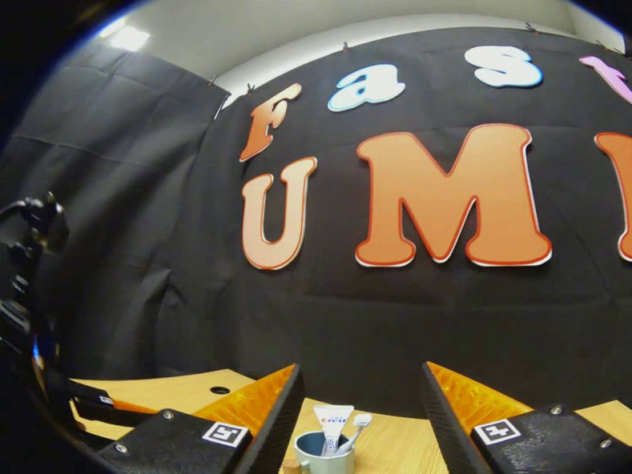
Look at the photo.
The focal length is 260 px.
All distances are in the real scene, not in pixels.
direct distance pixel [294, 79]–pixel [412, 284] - 912 millimetres
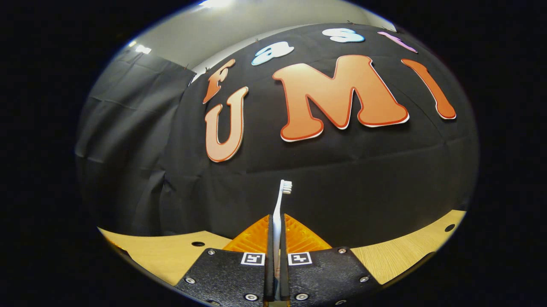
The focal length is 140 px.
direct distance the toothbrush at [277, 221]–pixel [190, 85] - 1172 millimetres
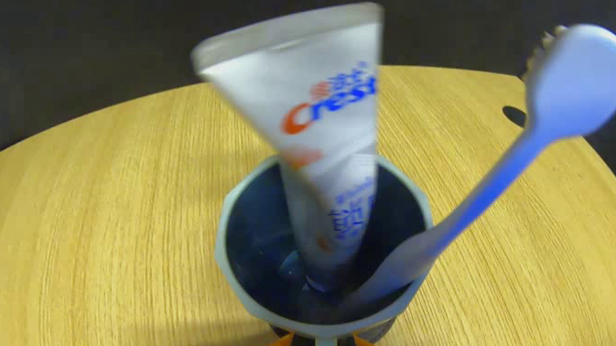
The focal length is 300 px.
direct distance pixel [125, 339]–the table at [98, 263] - 94 millimetres
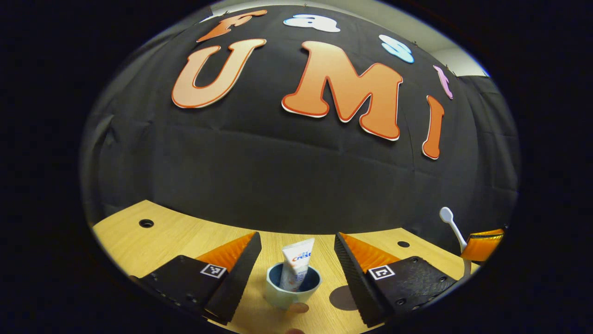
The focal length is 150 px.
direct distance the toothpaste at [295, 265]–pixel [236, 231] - 322 millimetres
